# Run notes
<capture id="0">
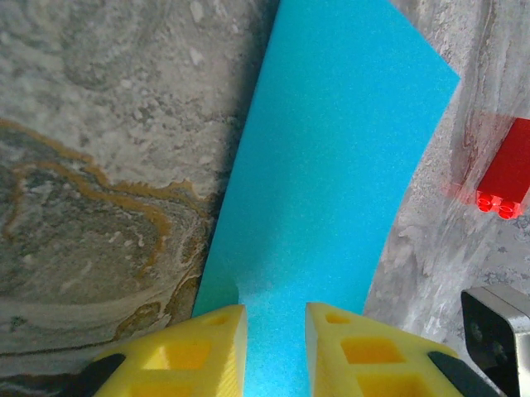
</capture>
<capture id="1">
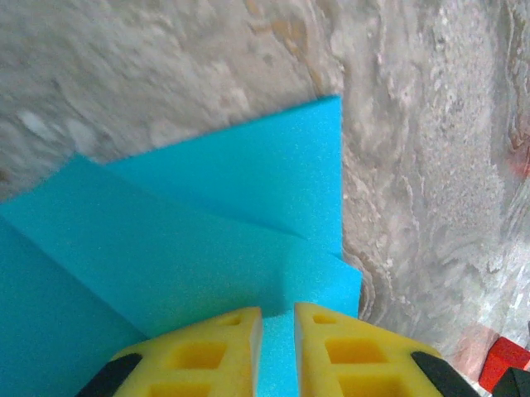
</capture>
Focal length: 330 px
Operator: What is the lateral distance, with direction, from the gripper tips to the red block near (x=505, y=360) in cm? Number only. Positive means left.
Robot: -24.1
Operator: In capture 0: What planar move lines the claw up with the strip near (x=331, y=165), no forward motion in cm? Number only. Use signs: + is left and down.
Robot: (-1.6, -4.0)
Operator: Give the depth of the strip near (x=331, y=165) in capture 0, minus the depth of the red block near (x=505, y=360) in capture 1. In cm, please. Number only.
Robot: -23.9
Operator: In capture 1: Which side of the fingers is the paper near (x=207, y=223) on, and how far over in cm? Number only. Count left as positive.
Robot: 1.5
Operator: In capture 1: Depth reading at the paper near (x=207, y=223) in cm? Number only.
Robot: 7.0
